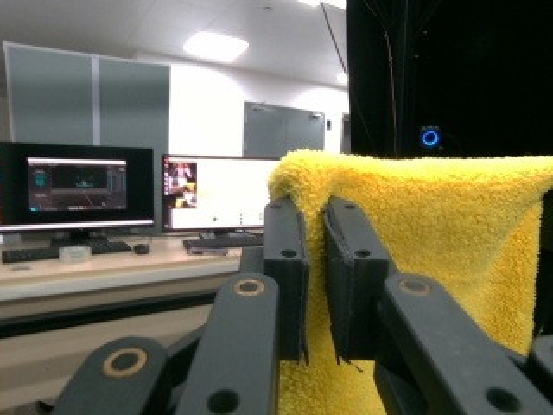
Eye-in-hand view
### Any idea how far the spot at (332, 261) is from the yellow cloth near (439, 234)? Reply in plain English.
It's about 61 millimeters.

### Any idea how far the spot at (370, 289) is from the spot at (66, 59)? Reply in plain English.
It's about 1955 millimeters.

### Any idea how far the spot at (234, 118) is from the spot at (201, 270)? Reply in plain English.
It's about 3879 millimeters.

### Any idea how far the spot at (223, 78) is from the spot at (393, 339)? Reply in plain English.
It's about 5147 millimeters.

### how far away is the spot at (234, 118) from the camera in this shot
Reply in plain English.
Looks like 4998 millimeters.

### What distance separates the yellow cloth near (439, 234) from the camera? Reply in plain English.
The yellow cloth near (439, 234) sits about 131 millimeters away.

